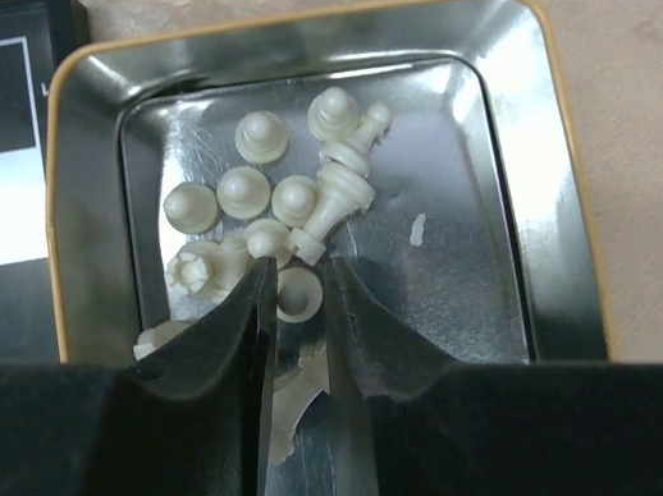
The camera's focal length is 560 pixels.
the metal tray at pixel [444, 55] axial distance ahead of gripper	6.1 centimeters
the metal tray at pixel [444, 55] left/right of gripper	right
